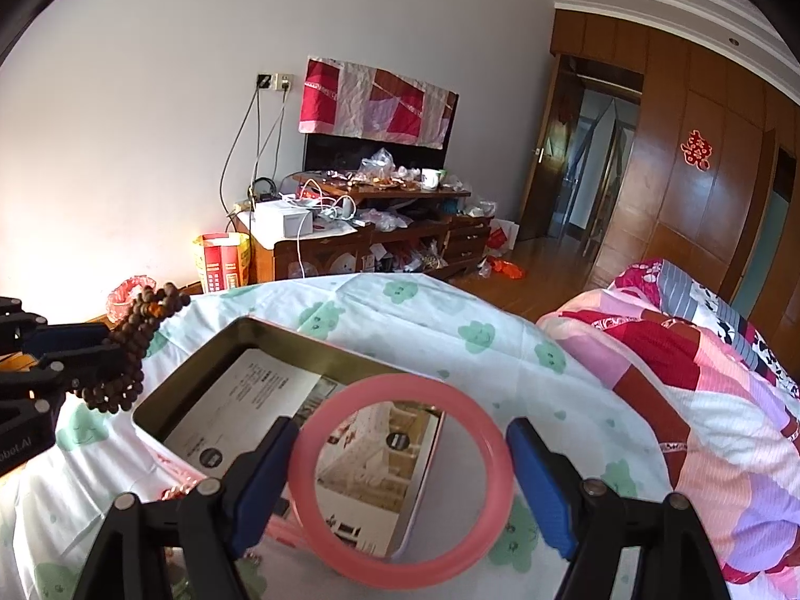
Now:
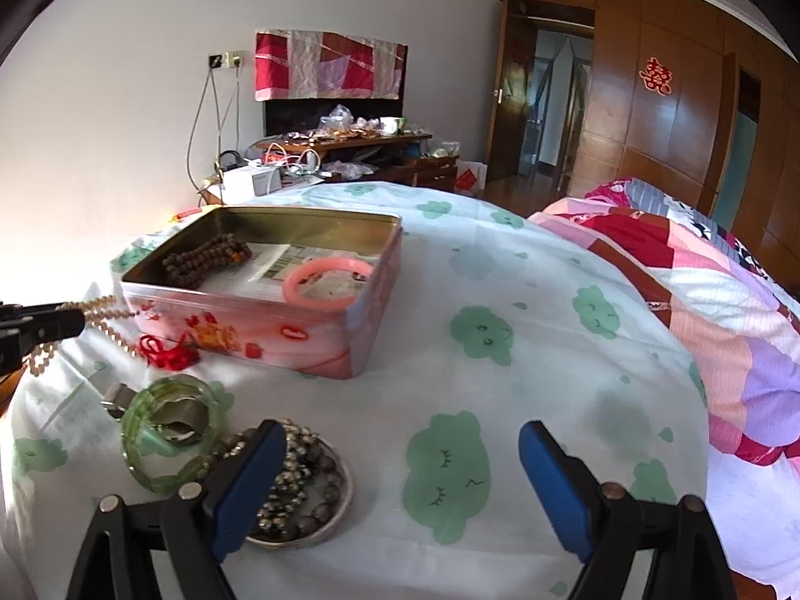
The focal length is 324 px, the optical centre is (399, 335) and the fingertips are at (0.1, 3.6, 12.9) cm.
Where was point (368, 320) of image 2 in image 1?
[404, 520]
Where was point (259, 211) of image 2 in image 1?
[289, 332]
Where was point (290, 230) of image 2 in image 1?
[322, 356]
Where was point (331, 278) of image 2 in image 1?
[364, 442]
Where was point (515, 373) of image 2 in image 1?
[531, 581]
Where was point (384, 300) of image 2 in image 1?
[422, 496]
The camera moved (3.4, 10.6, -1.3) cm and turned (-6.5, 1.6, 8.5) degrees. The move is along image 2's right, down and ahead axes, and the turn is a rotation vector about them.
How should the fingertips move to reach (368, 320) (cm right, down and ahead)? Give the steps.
In image 1: (404, 520)
Lens distortion: too large to triangulate
Depth by eye ≈ 18.9 cm
Right of the camera = (x - centre x) * depth / focal length = (368 - 399) * 18.9 / 324 = -1.8 cm
Down from the camera = (y - centre y) * depth / focal length = (320 - 335) * 18.9 / 324 = -0.9 cm
From the fingertips = (right, down, depth) - fingertips = (-1.8, -0.9, 18.9) - (0.1, 3.6, 12.9) = (-1.9, -4.5, 6.0) cm
Is that point where the fingertips would close? no
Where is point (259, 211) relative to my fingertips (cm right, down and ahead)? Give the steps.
In image 1: (289, 332)
Lens distortion: too large to triangulate
Depth by eye ≈ 28.3 cm
Right of the camera ≈ -13.9 cm
Down from the camera ≈ -12.3 cm
From the fingertips = (right, down, depth) - fingertips = (-13.9, -12.3, 28.3) - (0.1, 3.6, 12.9) = (-14.0, -15.9, 15.4) cm
Is that point where the fingertips would close? no
